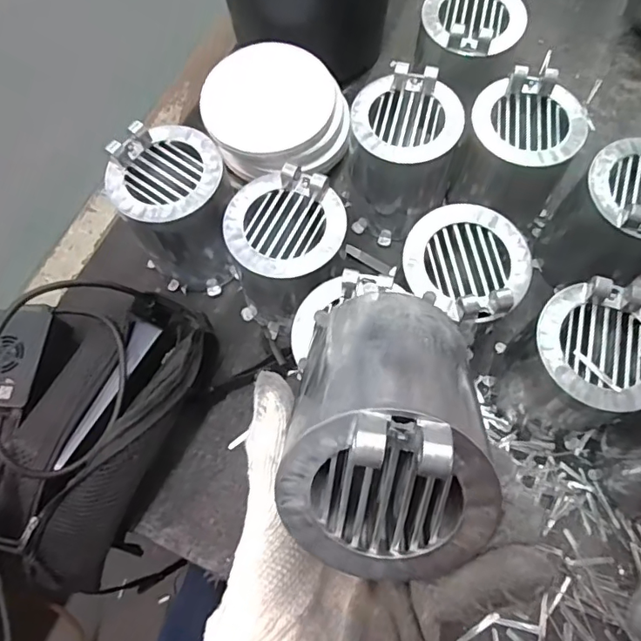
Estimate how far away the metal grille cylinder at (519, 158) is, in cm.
45.3
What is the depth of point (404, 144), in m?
0.412
